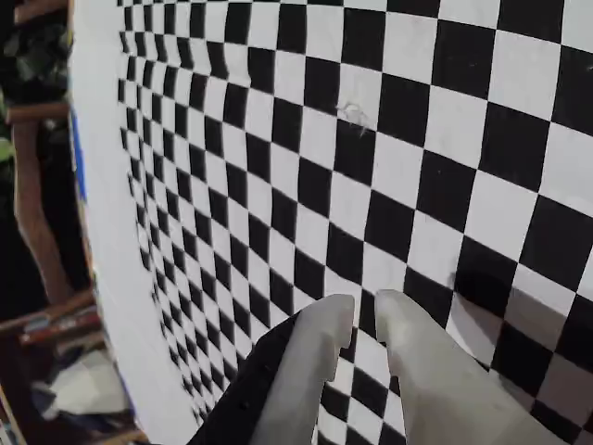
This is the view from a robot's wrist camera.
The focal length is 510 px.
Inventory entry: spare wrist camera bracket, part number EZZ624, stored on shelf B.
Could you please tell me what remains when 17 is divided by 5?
The remainder is 2 when 17 is divided by 5.
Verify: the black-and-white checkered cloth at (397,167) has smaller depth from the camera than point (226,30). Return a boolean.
True
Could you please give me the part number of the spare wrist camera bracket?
EZZ624
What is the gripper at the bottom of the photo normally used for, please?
Grasping and holding objects
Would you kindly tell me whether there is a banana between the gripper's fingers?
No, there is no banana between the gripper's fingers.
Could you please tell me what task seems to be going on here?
The gripper is being held over a patterned surface, but no particular task is clear.
